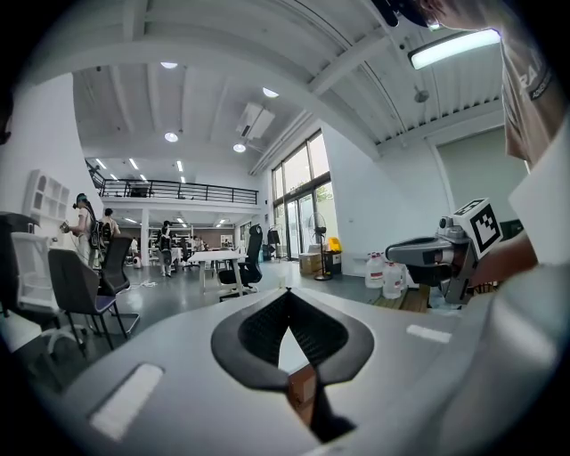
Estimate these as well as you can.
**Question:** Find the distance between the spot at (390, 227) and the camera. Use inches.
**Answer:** Approximately 84.3 inches

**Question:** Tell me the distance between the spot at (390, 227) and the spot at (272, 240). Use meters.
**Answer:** Approximately 4.219 meters

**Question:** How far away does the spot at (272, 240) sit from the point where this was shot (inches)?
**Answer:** Approximately 215.7 inches

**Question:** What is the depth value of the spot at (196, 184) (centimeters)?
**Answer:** Approximately 523.5 centimeters

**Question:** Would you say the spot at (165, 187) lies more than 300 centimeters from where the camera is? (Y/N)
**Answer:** Y

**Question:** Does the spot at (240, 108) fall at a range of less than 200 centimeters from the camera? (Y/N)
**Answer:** N

